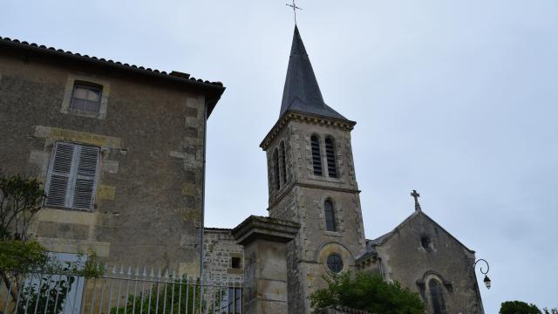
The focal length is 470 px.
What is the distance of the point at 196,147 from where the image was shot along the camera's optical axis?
9.23 metres

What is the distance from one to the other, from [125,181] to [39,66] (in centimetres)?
289

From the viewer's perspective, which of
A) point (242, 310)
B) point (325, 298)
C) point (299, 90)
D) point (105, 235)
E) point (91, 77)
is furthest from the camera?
point (299, 90)

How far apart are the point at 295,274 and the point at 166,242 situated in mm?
14119

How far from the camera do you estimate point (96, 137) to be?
867 centimetres

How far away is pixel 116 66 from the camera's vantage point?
922cm

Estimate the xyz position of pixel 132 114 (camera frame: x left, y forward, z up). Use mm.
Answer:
(2840, 9172, 817)

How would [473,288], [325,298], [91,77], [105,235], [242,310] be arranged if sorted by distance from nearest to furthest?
[242,310] → [105,235] → [91,77] → [325,298] → [473,288]

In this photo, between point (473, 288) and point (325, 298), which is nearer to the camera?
point (325, 298)

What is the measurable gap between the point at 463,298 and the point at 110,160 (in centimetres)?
1693

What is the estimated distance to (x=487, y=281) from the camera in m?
16.0

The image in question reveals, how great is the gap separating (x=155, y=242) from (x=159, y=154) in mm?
1736

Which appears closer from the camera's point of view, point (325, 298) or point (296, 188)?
point (325, 298)

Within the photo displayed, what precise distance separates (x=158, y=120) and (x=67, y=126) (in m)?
1.63

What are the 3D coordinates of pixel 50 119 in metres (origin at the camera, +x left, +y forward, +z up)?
(4.13, 8.56, 0.67)

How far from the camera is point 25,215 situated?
7.58 m

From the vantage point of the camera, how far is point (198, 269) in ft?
26.5

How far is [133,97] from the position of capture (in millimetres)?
9375

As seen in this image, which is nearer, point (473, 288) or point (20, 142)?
point (20, 142)

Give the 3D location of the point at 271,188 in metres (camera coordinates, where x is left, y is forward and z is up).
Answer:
(0.43, 27.38, -1.84)

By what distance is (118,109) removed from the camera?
912 centimetres

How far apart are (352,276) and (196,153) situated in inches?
550

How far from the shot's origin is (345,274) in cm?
1803
